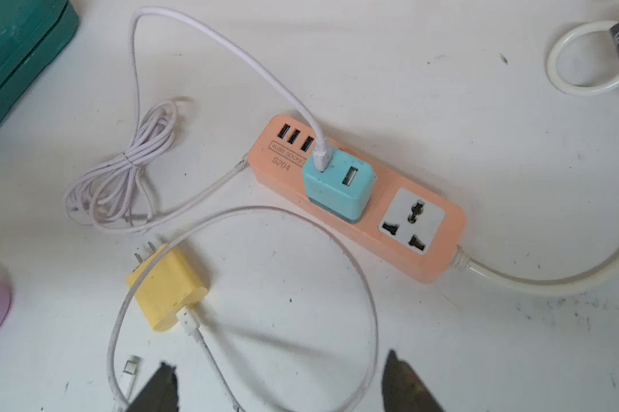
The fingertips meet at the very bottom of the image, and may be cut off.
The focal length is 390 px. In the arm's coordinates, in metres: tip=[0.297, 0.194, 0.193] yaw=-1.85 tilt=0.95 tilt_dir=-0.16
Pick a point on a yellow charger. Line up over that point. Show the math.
Yellow charger: pixel (172, 288)
Going straight down, the gripper lands at: (324, 385)
Gap right in the picture: about -0.104 m
Gap up in the picture: about 0.058 m
Picture right, in the arm's axes = (cos(yaw), sin(yaw)) = (cos(-1.85), sin(-1.85)) = (-0.276, -0.961)
Picture up, in the arm's axes = (-sin(yaw), cos(yaw)) = (0.961, -0.276)
Move = gap right * picture right + gap up * picture up = -0.104 * (-0.276, -0.961) + 0.058 * (0.961, -0.276) = (0.084, 0.084) m
Goal = tip + move = (0.297, 0.194) + (0.084, 0.084) = (0.381, 0.278) m
Length of the move = sqrt(0.084^2 + 0.084^2) = 0.119 m
Lined up to begin with (within 0.02 m)? 0.119 >= 0.02, so no
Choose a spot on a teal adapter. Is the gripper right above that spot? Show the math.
Teal adapter: pixel (339, 182)
Going straight down, the gripper lands at: (324, 385)
Gap right in the picture: about 0.019 m
Gap up in the picture: about 0.103 m
Picture right, in the arm's axes = (cos(yaw), sin(yaw)) = (cos(-1.85), sin(-1.85)) = (-0.276, -0.961)
Picture up, in the arm's axes = (-sin(yaw), cos(yaw)) = (0.961, -0.276)
Move = gap right * picture right + gap up * picture up = 0.019 * (-0.276, -0.961) + 0.103 * (0.961, -0.276) = (0.094, -0.047) m
Goal = tip + move = (0.297, 0.194) + (0.094, -0.047) = (0.391, 0.147) m
Length of the move = sqrt(0.094^2 + (-0.047)^2) = 0.105 m
Lined up (within 0.02 m)? 0.105 >= 0.02, so no
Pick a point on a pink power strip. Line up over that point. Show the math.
Pink power strip: pixel (436, 247)
Going straight down, the gripper lands at: (324, 385)
Gap right in the picture: about 0.079 m
Gap up in the picture: about 0.076 m
Picture right, in the arm's axes = (cos(yaw), sin(yaw)) = (cos(-1.85), sin(-1.85)) = (-0.276, -0.961)
Picture up, in the arm's axes = (-sin(yaw), cos(yaw)) = (0.961, -0.276)
Move = gap right * picture right + gap up * picture up = 0.079 * (-0.276, -0.961) + 0.076 * (0.961, -0.276) = (0.051, -0.097) m
Goal = tip + move = (0.297, 0.194) + (0.051, -0.097) = (0.348, 0.097) m
Length of the move = sqrt(0.051^2 + (-0.097)^2) = 0.110 m
Lined up to begin with (within 0.02 m)? 0.110 >= 0.02, so no
